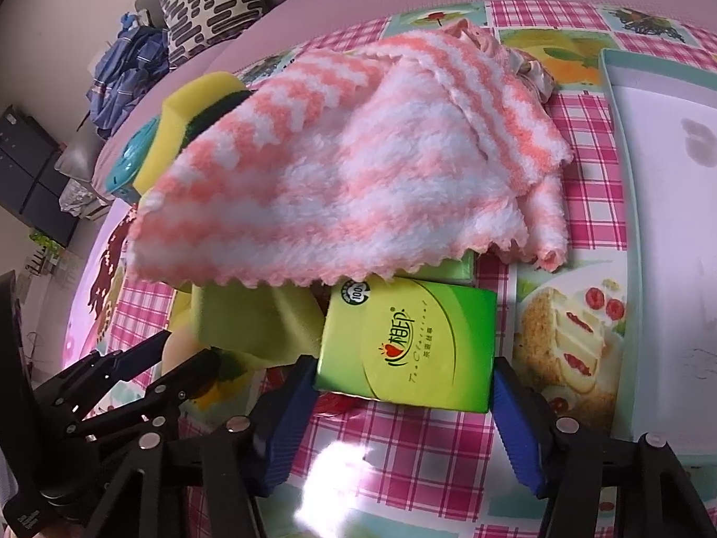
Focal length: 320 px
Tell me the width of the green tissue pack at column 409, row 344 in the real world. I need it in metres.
Roughly 0.062 m.
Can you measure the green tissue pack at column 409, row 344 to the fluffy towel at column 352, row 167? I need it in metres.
Roughly 0.069 m.
